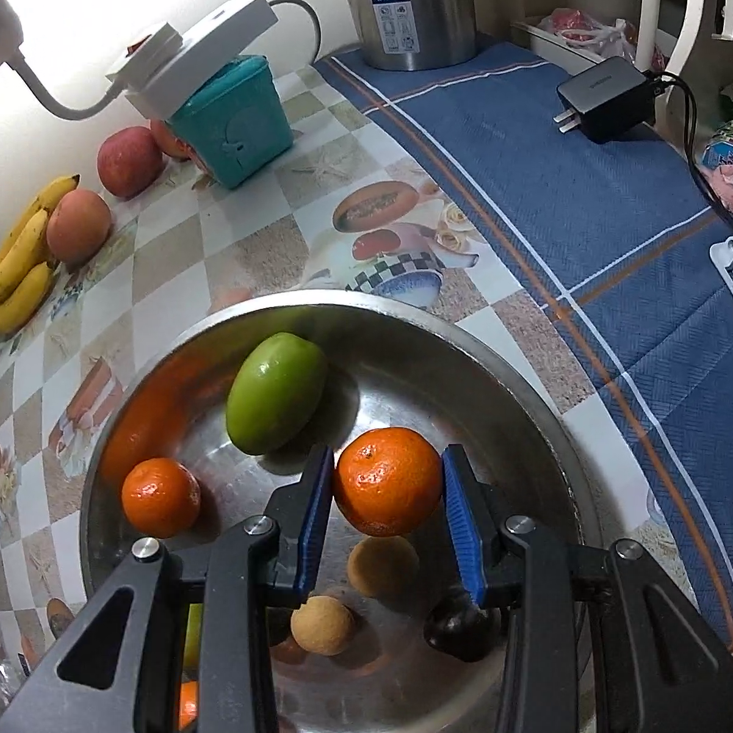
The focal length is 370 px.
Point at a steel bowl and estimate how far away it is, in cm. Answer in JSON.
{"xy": [407, 367], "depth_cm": 15.5}
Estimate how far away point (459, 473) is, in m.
0.103
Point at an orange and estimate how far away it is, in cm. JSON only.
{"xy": [390, 472], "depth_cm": 10.9}
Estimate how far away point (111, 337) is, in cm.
22.0
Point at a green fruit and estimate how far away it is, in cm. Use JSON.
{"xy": [278, 387], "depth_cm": 14.4}
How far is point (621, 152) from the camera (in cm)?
20.3
